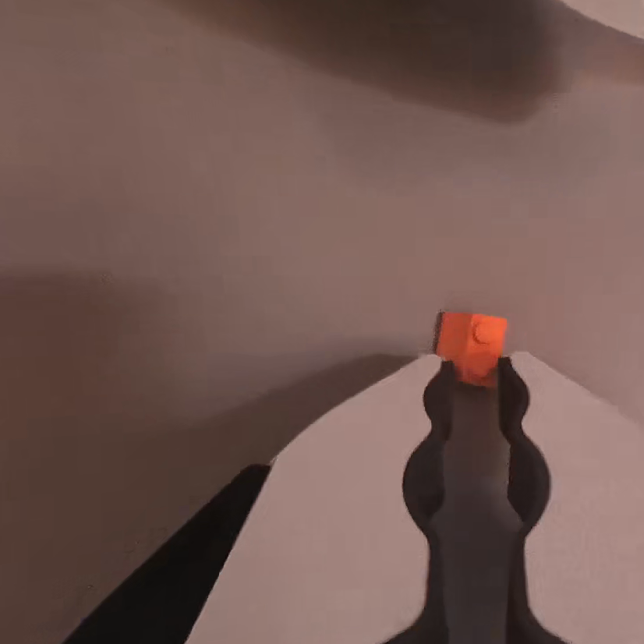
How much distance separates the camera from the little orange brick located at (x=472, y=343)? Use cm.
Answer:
14.3 cm
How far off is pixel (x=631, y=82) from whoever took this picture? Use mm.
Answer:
150 mm
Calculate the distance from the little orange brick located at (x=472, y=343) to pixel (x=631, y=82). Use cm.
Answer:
7.7 cm
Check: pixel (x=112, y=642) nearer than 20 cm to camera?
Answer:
yes
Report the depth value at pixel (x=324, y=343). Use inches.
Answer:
6.2 in
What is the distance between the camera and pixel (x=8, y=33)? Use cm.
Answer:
18.5 cm
